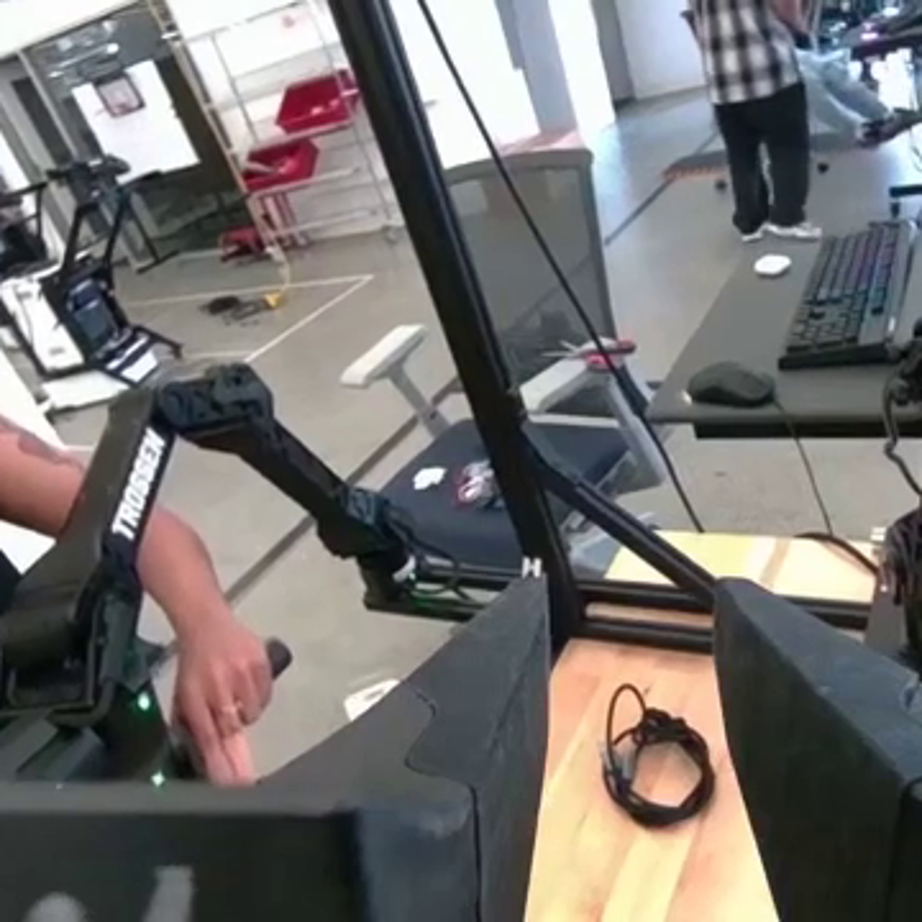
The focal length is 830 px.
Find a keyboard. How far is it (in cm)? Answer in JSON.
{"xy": [843, 321], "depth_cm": 113.8}
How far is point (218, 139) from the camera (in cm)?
562.5
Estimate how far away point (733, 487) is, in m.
2.397
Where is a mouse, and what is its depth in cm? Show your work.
Location: (726, 385)
Edge pixels: (687, 384), (772, 384)
Size in pixels = 772 − 687 = 85 px
Real size ≈ 11.2 cm
Distance = focal length × real size ÷ size in pixels = 830 × 11.2 ÷ 85 = 109.4 cm
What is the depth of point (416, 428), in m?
3.378
